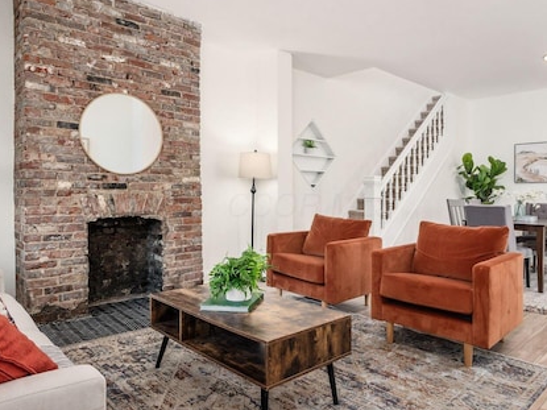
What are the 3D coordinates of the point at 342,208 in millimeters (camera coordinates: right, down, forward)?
(1029, 56, 6229)

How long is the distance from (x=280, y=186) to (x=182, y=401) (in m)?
3.03

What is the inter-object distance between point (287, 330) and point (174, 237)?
256 cm

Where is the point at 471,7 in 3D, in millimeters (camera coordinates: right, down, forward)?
(1739, -1735, 3592)

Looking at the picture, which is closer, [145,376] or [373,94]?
[145,376]

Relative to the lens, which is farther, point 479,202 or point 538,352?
point 479,202

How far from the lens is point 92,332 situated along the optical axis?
3396mm

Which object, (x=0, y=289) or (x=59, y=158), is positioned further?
(x=59, y=158)

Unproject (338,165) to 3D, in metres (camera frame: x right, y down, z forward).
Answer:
(0.96, -0.58, 6.19)

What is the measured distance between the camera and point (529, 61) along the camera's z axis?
4977 mm

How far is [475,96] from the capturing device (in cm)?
697

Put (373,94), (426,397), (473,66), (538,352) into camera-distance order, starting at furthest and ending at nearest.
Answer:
(373,94) > (473,66) > (538,352) > (426,397)

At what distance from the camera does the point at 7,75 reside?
3.76 meters

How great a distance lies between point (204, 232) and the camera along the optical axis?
15.8 feet

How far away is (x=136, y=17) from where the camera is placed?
401 cm

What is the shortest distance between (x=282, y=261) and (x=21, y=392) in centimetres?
306

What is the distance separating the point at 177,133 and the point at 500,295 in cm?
322

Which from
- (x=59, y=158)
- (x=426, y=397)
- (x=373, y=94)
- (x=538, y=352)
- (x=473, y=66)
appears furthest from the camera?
(x=373, y=94)

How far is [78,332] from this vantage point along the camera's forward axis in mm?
3406

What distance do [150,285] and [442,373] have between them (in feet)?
10.1

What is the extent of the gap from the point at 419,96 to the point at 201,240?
4810 mm

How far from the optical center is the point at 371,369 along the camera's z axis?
8.43ft

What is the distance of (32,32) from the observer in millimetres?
3491
